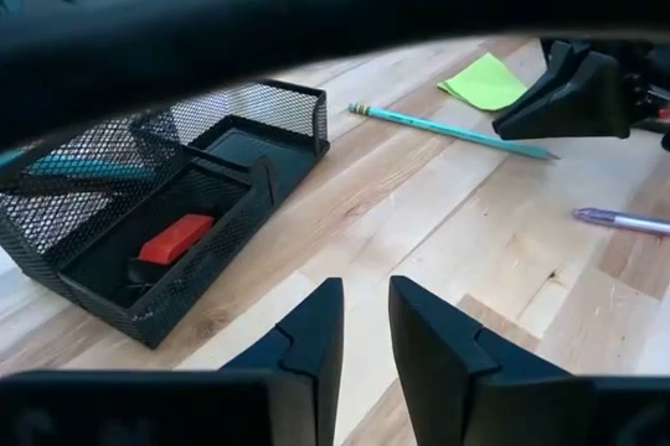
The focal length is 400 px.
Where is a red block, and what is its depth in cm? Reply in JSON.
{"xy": [164, 248], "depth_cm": 23.4}
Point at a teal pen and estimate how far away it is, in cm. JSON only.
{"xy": [540, 154], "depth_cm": 34.3}
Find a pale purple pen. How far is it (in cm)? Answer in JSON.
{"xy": [614, 218], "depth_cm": 28.5}
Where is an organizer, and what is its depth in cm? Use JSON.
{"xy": [71, 198], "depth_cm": 20.7}
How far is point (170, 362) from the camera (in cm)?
21.1
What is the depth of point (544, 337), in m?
0.224
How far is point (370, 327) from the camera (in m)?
0.227
